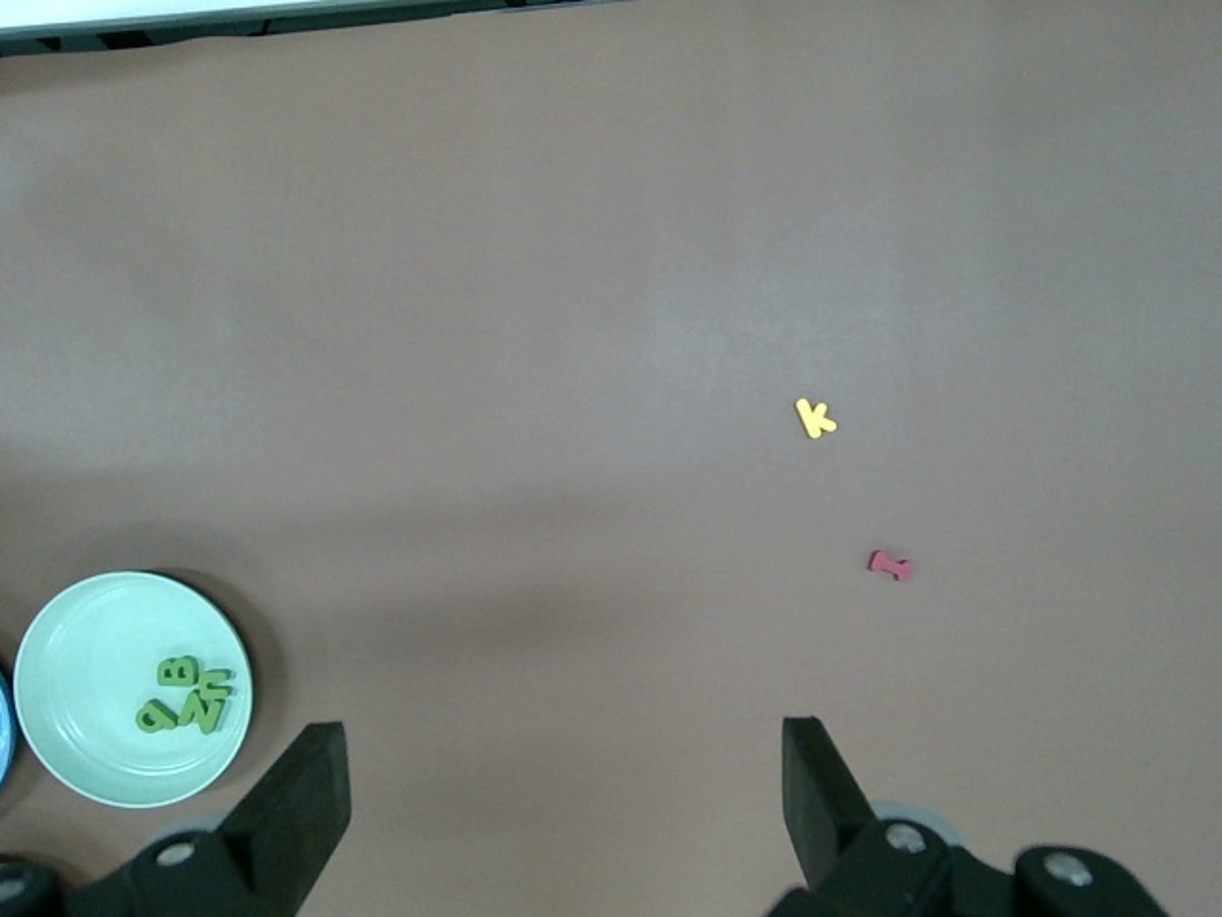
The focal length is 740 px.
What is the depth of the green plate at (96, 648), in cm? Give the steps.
True span ~ 20.2 cm
Edges: (134, 572), (134, 807)
Span in pixels = 807 - 572 = 235 px
Depth = focal length * true span / span in pixels = 740 * 20.2 / 235 = 63.6 cm
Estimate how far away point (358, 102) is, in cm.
59.5
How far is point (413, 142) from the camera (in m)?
0.59
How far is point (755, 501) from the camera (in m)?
0.60
